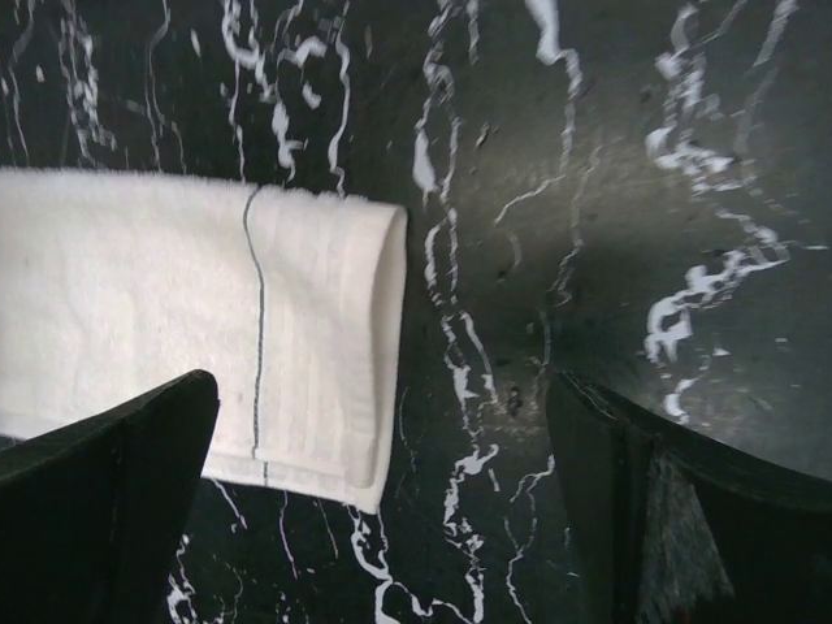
(1) Estimate how far the towel at pixel (x=129, y=278) sits to the left or right of the gripper tips.
(A) 14.5 centimetres left (B) 14.5 centimetres right
Solution: (A) 14.5 centimetres left
(2) How much approach distance remains between the fingertips and the towel at pixel (x=129, y=278)?
(A) 13.4 centimetres (B) 6.5 centimetres
Solution: (A) 13.4 centimetres
